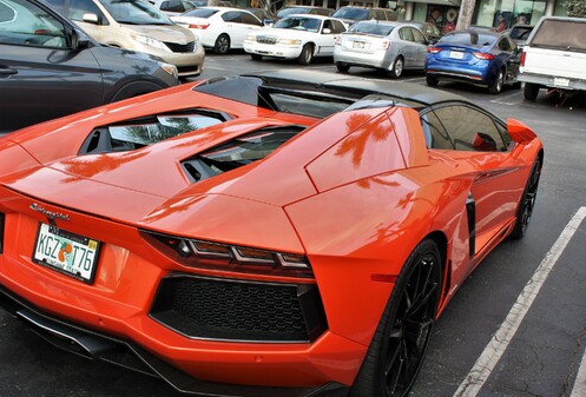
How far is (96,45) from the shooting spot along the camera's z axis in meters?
5.81

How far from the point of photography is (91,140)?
330cm

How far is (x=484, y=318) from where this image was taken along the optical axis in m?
4.00

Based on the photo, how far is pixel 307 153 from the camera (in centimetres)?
278

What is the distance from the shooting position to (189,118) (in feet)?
12.0

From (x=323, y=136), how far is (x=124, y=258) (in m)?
1.05

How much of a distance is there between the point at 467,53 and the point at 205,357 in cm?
1516

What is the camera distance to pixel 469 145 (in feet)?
13.2

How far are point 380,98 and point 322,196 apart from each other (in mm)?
1380

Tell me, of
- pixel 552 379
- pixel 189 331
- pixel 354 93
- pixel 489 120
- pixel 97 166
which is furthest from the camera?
pixel 489 120

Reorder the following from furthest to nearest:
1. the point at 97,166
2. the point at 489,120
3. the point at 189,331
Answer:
the point at 489,120
the point at 97,166
the point at 189,331

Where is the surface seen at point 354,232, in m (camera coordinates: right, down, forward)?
(0.23, 0.13, 2.45)

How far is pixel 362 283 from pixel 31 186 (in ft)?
4.49

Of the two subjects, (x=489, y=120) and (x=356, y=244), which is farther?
(x=489, y=120)

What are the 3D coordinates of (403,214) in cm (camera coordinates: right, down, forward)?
(45, 7, 270)

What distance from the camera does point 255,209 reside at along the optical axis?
2.38 meters

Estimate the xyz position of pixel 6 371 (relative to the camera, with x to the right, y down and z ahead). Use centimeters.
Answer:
(-129, 78, 290)

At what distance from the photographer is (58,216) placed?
2446 mm

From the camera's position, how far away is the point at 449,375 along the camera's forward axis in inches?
131

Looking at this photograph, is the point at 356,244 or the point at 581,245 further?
the point at 581,245

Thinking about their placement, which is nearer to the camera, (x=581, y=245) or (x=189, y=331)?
(x=189, y=331)

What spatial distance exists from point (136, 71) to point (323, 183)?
12.9 feet

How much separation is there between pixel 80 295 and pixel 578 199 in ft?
20.0
